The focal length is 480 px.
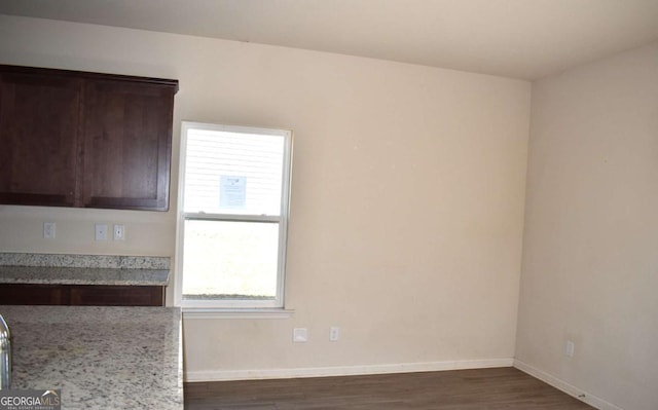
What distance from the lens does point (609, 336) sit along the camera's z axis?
142 inches

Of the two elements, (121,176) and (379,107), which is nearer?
(121,176)

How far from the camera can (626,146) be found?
354 cm

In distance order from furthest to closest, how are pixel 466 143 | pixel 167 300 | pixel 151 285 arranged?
pixel 466 143, pixel 167 300, pixel 151 285

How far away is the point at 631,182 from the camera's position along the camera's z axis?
3.49 m

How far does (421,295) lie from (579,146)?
1828mm

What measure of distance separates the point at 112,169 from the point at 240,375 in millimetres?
1864

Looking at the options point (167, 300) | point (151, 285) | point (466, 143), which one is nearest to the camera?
point (151, 285)

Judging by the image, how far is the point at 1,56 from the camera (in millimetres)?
3387

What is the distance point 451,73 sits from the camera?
428 cm

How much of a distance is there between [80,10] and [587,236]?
162 inches

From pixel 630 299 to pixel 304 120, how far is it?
279 centimetres

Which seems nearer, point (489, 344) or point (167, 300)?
point (167, 300)

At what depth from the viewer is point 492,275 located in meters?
4.46

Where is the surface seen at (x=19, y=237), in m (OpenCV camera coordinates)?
(-2.23, 0.24, 3.44)

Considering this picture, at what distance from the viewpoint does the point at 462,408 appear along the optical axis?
350 centimetres

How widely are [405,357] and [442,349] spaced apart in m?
0.37

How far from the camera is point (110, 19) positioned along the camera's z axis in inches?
132

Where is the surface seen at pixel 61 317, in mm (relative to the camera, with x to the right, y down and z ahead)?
(-1063, 445, 1894)

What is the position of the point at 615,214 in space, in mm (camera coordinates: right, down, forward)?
(2164, 70, 3605)

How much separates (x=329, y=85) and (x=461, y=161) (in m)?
1.39

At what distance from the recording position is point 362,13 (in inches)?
121
